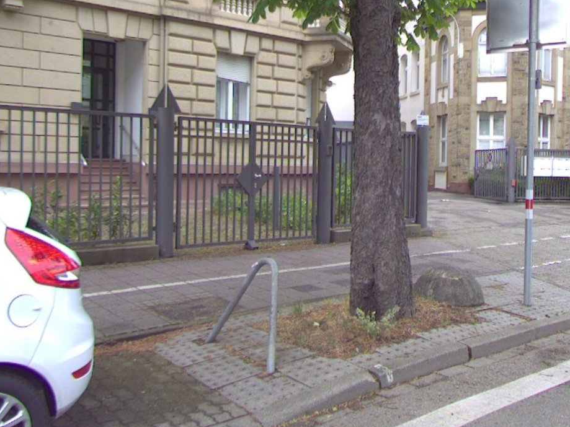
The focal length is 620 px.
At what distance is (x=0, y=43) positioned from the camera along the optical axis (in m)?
12.9

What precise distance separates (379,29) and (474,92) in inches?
838

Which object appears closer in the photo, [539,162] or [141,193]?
[141,193]

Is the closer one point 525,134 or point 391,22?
point 391,22

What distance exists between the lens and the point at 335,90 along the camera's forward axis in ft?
133

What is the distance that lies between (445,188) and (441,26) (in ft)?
71.6

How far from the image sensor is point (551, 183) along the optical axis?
2118 cm

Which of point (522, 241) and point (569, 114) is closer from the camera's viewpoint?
point (522, 241)

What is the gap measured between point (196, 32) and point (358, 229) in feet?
35.9

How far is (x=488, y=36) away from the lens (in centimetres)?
677

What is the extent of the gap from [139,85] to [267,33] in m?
3.67

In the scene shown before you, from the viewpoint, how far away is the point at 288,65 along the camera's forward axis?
16951 millimetres

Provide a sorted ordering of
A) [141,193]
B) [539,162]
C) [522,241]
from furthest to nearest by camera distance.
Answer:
[539,162] → [522,241] → [141,193]

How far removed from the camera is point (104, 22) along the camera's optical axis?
554 inches

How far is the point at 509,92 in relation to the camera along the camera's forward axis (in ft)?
79.8

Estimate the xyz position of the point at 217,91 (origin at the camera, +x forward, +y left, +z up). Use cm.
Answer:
(1660, 180, 317)

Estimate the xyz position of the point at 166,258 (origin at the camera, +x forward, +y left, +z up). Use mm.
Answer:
(8723, 1613, -586)

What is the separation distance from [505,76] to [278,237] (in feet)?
58.8

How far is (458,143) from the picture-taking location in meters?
25.3

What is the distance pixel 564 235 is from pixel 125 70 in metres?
11.2

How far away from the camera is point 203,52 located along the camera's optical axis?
1537cm

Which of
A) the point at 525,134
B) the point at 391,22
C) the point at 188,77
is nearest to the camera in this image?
the point at 391,22

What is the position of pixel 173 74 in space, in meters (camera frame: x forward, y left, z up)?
(14.90, 2.68, 3.23)
